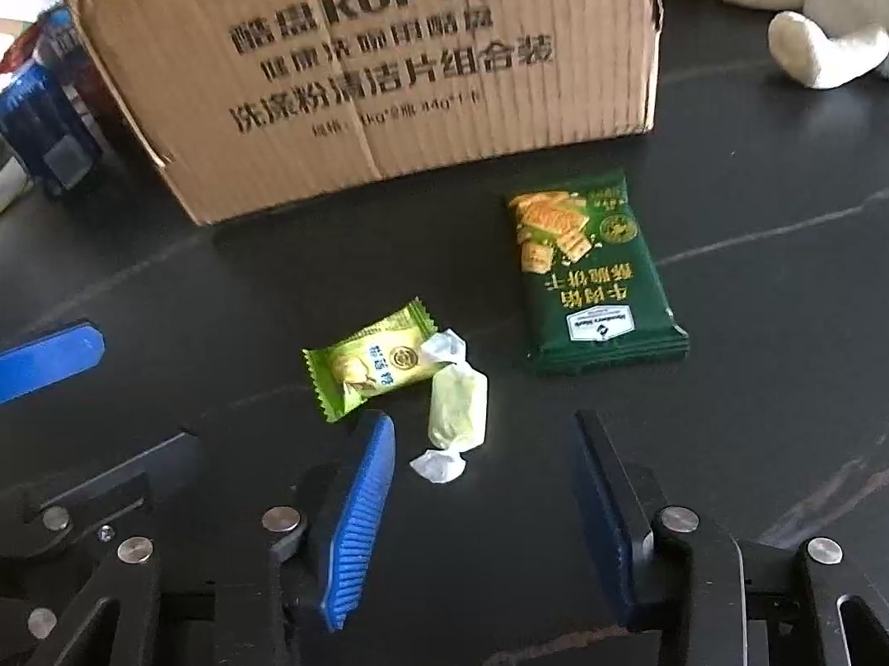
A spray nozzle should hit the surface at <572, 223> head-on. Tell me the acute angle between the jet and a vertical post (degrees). 3
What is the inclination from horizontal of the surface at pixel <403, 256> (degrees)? 0
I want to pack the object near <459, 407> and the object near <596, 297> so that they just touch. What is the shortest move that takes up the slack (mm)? 17
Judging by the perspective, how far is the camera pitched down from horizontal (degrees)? 57
